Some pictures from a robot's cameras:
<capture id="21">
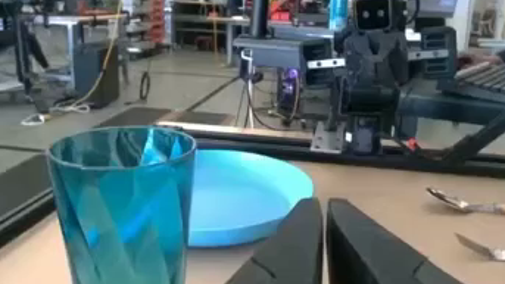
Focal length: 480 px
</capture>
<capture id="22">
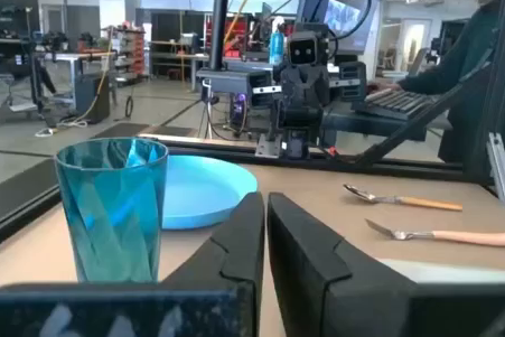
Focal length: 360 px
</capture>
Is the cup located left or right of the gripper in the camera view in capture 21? Left
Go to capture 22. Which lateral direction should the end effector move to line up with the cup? Left
